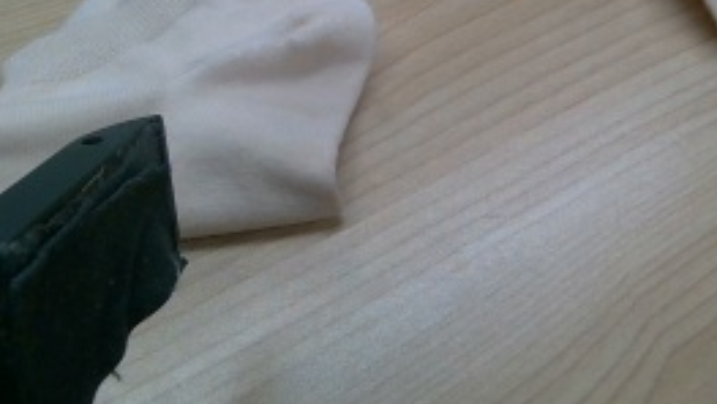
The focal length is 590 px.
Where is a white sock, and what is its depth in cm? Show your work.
Location: (216, 42)
Endpoints: (9, 62), (347, 122)
Apparent span = √((347 - 9)² + (122 - 62)²) = 343 px
Actual span ≈ 8.9 cm
Distance = focal length · actual span / apparent span = 590 · 8.9 / 343 = 15.3 cm
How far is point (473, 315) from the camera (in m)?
0.135
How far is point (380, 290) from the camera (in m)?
0.138
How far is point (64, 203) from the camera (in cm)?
6.5
